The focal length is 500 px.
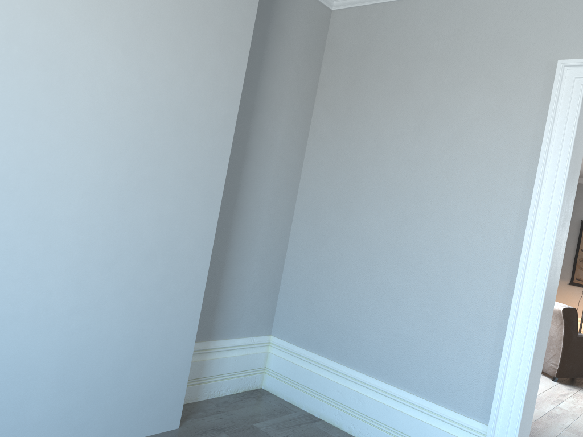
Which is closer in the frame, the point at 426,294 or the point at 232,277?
the point at 426,294

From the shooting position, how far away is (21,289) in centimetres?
195

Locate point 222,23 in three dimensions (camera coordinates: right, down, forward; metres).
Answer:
(-0.34, -0.94, 2.48)

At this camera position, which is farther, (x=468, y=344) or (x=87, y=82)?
(x=468, y=344)

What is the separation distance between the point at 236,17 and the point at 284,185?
1198 mm

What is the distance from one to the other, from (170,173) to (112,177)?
0.29 meters

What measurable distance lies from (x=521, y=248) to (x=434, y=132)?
0.82m

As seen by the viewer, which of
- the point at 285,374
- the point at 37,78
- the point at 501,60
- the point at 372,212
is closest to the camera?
the point at 37,78

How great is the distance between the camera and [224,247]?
10.1 feet

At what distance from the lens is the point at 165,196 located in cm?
238

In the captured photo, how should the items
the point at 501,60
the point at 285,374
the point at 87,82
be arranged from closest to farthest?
the point at 87,82
the point at 501,60
the point at 285,374

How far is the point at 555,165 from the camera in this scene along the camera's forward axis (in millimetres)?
2447

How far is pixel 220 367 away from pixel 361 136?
1.70 m

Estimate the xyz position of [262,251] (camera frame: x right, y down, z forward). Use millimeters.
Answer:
(-190, 238, 3334)

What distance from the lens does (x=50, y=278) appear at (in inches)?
79.8

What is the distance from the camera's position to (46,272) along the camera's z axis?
2.01 m

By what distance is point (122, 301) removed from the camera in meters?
2.28

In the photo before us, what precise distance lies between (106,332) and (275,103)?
1731 millimetres

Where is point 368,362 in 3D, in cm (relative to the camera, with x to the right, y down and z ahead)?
(46, 87, 300)

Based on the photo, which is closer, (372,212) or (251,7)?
(251,7)

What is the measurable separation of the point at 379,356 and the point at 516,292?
2.90 feet

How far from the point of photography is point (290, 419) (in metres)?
3.03

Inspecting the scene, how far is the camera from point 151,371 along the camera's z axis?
2.46 m
